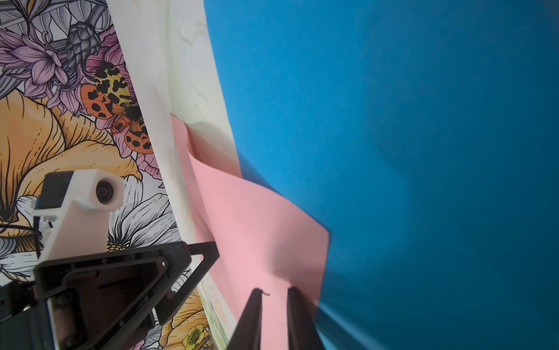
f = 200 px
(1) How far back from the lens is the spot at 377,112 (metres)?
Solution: I'd say 0.044 metres.
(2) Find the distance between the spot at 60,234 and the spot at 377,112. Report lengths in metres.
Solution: Looks like 0.226 metres.
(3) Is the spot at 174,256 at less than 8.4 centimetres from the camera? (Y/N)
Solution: N
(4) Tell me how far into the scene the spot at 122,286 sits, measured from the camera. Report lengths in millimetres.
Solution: About 143 millimetres from the camera.
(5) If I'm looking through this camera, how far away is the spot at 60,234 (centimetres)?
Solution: Somewhere near 15.2 centimetres.
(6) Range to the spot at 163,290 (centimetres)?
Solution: Somewhere near 13.5 centimetres.
